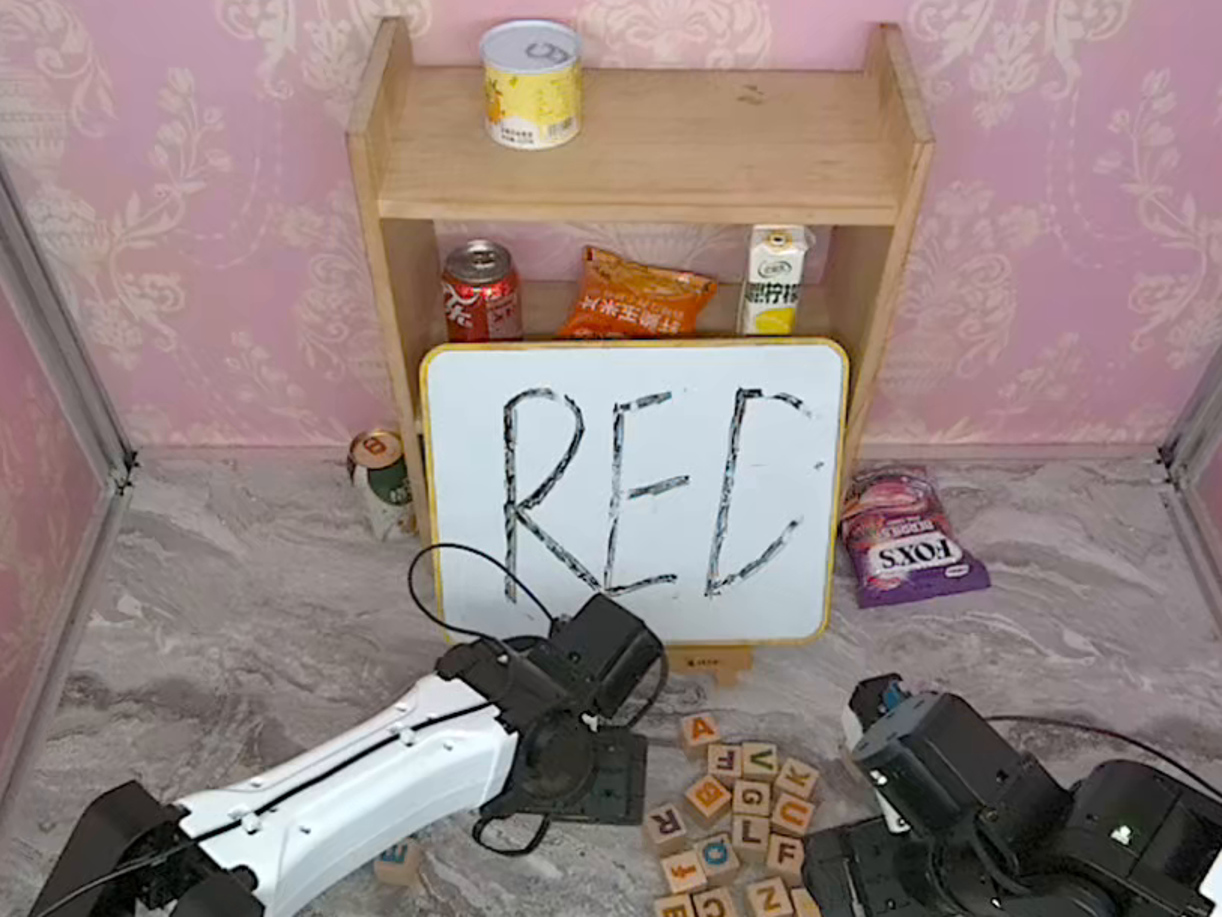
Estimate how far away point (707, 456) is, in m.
0.93
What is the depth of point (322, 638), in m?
1.08
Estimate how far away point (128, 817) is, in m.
0.47
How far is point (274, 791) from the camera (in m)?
0.51
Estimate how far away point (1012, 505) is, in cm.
119.0
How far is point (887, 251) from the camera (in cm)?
81.6
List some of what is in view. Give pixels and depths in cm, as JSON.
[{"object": "purple candy bag", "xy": [904, 543], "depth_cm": 110.8}, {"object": "green white bottle", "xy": [379, 463], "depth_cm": 107.4}, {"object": "small milk carton", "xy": [777, 257], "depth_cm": 89.6}, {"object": "orange snack bag", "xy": [614, 296], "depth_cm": 99.5}, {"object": "wooden shelf", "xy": [846, 152], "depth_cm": 84.2}, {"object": "red soda can", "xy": [480, 280], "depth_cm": 91.2}]
